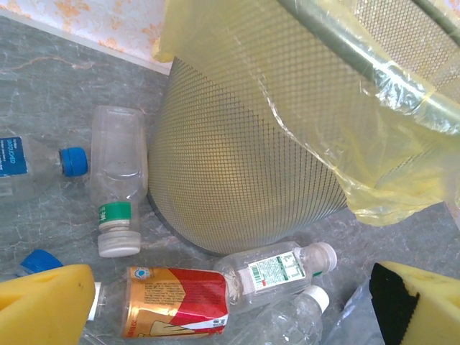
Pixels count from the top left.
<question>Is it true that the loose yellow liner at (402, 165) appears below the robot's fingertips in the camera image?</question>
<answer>no</answer>
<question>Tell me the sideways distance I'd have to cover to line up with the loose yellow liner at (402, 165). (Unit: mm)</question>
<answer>right 94 millimetres</answer>
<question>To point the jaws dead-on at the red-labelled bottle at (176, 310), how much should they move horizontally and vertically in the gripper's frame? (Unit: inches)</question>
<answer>left 1.8 inches / down 5.5 inches</answer>
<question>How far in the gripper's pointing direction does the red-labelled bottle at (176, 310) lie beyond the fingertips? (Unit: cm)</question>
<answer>9.7 centimetres</answer>
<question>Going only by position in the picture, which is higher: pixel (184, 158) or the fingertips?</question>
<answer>pixel (184, 158)</answer>
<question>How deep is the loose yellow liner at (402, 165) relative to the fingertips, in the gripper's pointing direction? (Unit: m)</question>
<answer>0.072 metres</answer>
